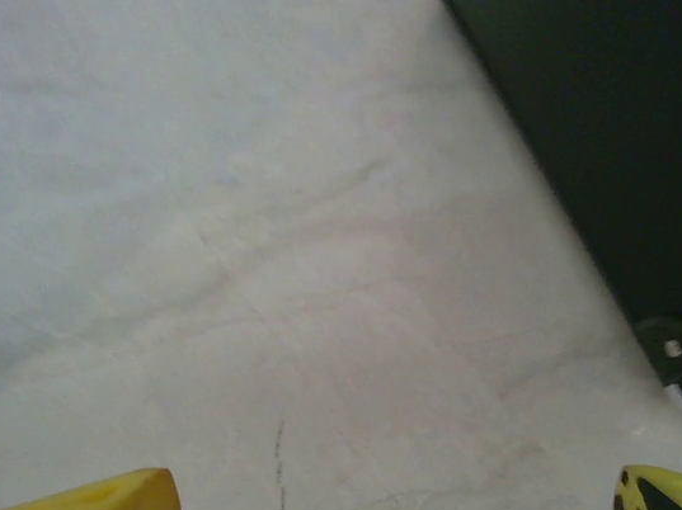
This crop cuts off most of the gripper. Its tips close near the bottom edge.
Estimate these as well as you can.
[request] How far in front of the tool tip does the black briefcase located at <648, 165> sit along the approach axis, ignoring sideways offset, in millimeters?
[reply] Roughly 108 mm.
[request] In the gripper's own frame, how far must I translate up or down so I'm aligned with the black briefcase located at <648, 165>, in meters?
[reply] Up 0.040 m.
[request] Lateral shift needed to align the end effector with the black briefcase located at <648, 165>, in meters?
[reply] Right 0.088 m.
